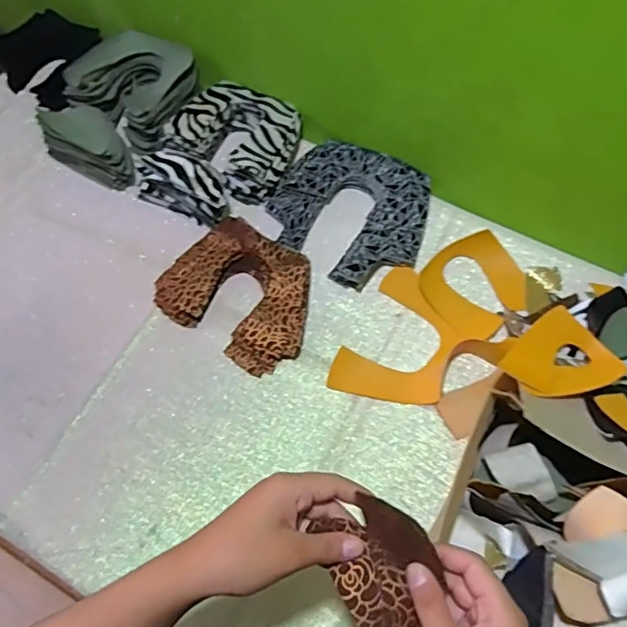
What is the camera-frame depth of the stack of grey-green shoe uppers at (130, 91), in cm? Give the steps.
Opposite edges: (90, 49), (177, 111)
Actual size across the line of sight ≈ 14.9 cm
Size in pixels = √((177 - 90)² + (111 - 49)²) = 107 px
Focal length ≈ 550 px
Distance = focal length · actual size / size in pixels = 550 · 14.9 / 107 = 76.6 cm
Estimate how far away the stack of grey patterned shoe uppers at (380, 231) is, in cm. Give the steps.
Opposite edges: (280, 181), (416, 260)
Actual size across the line of sight ≈ 19.8 cm
Size in pixels = √((416 - 280)² + (260 - 181)²) = 157 px
Distance = focal length · actual size / size in pixels = 550 · 19.8 / 157 = 69.4 cm
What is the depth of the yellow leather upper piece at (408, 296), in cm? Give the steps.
Opposite edges: (412, 269), (361, 396)
Actual size across the line of sight ≈ 15.5 cm
Size in pixels = √((412 - 361)² + (396 - 269)²) = 137 px
Distance = focal length · actual size / size in pixels = 550 · 15.5 / 137 = 62.2 cm
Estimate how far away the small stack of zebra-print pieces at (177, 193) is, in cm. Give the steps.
Opposite edges: (137, 167), (229, 207)
Actual size across the line of sight ≈ 12.5 cm
Size in pixels = √((229 - 137)² + (207 - 167)²) = 100 px
Distance = focal length · actual size / size in pixels = 550 · 12.5 / 100 = 68.8 cm
